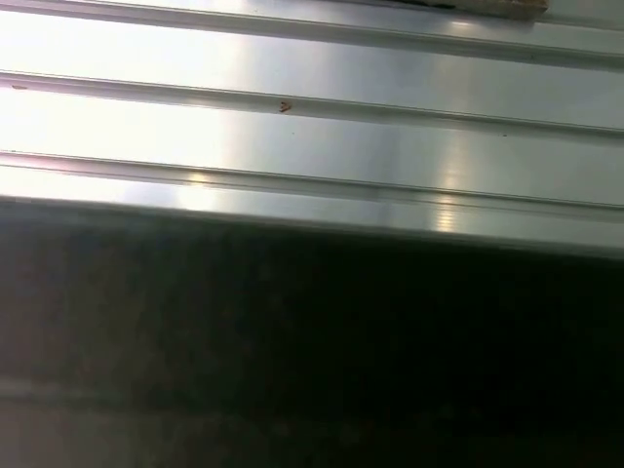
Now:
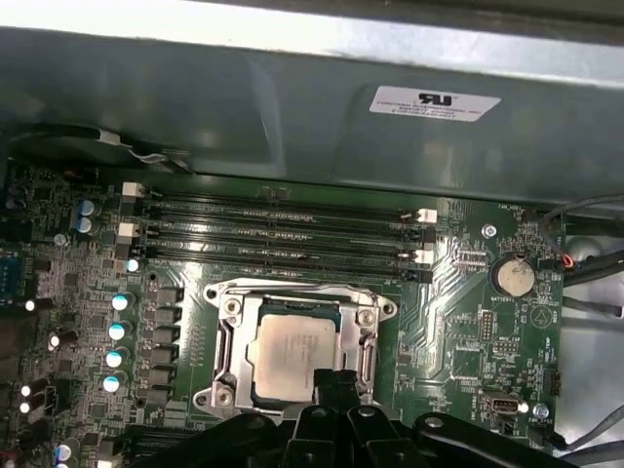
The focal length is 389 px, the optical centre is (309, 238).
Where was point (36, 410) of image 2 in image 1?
out of view
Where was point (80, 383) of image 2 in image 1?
out of view
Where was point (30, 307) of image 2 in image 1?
out of view
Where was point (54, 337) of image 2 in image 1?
out of view
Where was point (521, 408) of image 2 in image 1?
out of view
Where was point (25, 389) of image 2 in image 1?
out of view
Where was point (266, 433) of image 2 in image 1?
on the gripper
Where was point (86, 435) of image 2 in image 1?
out of view
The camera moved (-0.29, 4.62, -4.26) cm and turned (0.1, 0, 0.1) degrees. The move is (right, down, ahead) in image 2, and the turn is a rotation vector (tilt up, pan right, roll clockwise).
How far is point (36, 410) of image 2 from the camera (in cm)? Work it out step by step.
Same point in image 1: out of view, so can't triangulate
Estimated depth ~ 19.7 cm
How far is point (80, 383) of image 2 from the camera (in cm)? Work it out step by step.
Same point in image 1: out of view, so can't triangulate
Estimated depth ~ 20.0 cm
